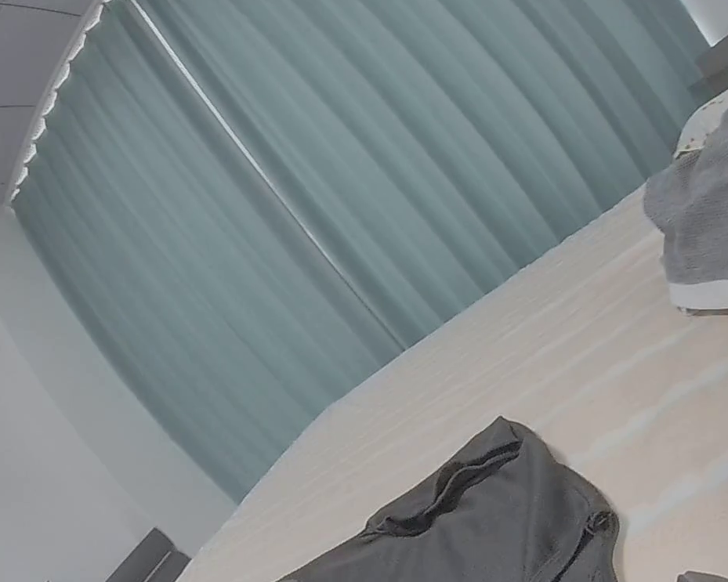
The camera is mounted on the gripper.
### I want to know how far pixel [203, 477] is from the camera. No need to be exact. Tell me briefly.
The camera sees pixel [203, 477] at a depth of 238 cm.

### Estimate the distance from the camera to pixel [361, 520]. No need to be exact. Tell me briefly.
The scene depth at pixel [361, 520] is 40 cm.

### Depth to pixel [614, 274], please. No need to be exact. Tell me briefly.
In camera coordinates, pixel [614, 274] has a depth of 49 cm.

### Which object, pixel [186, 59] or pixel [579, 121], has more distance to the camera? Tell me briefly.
For pixel [186, 59] versus pixel [579, 121], the deeper object is pixel [186, 59].

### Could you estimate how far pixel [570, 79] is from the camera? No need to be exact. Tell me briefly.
Along the camera's viewing axis, pixel [570, 79] is 122 cm out.

